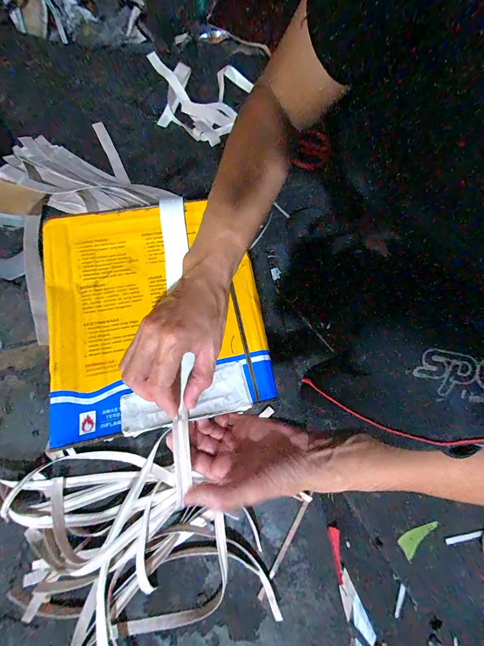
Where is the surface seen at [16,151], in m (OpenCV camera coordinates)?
(-0.531, -0.404, 0.645)

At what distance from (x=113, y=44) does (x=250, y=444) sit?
3.712 feet

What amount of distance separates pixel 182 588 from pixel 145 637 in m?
0.068

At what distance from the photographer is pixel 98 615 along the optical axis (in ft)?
1.270

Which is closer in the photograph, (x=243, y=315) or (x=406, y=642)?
(x=243, y=315)

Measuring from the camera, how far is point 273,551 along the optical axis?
1.415 feet

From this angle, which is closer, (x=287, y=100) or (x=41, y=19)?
(x=287, y=100)

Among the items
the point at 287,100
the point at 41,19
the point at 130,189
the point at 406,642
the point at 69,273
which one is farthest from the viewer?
the point at 41,19

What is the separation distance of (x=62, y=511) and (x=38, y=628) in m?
0.173

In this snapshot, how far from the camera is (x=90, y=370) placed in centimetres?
28.5

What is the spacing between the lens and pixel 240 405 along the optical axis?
0.278 meters

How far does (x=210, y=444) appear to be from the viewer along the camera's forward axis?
304 mm

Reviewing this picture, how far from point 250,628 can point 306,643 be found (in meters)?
0.085

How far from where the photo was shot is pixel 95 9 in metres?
0.777

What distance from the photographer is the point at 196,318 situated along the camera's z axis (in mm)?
248

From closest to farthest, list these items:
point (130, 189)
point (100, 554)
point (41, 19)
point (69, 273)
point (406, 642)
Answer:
1. point (69, 273)
2. point (100, 554)
3. point (406, 642)
4. point (130, 189)
5. point (41, 19)

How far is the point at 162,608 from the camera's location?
40.8cm

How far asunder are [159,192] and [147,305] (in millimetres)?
405

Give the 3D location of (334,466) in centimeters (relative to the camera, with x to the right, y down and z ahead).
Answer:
(8.9, 13.8, 26.4)

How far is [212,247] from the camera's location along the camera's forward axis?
284 mm

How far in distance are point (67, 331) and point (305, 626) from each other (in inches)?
21.60

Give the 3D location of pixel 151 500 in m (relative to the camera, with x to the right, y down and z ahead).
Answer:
(-0.136, 0.265, 0.411)
